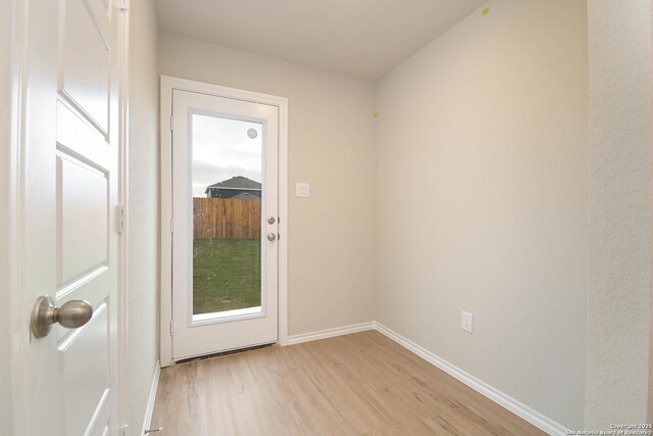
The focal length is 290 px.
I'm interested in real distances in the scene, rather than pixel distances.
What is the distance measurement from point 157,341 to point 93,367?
161 cm

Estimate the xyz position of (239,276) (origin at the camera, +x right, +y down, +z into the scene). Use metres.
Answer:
(-0.74, 0.49, 2.50)

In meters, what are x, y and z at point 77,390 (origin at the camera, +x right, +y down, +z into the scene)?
(-0.55, 0.38, 0.65)

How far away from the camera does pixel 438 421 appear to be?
5.35 ft

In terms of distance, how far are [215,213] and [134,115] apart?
1.20 metres

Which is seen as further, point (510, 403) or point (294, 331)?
point (294, 331)

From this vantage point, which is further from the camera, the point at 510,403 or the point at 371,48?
the point at 371,48

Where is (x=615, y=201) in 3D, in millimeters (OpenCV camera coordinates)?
(923, -52, 938)

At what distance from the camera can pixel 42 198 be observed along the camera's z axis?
49 centimetres

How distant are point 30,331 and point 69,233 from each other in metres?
0.25

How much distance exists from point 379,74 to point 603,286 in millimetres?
2488

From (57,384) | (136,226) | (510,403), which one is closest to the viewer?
(57,384)

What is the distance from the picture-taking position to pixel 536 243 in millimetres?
1635

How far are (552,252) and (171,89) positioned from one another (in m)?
2.71

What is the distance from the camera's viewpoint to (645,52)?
0.87 m

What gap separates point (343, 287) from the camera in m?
2.84

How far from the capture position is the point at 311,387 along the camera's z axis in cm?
194

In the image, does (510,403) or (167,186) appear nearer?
(510,403)

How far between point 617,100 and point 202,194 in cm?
240

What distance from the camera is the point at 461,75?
2066mm

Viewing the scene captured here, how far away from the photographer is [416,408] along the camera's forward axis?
5.68 feet

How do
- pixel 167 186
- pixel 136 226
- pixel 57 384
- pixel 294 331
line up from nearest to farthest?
pixel 57 384, pixel 136 226, pixel 167 186, pixel 294 331

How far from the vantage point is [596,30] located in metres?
0.98
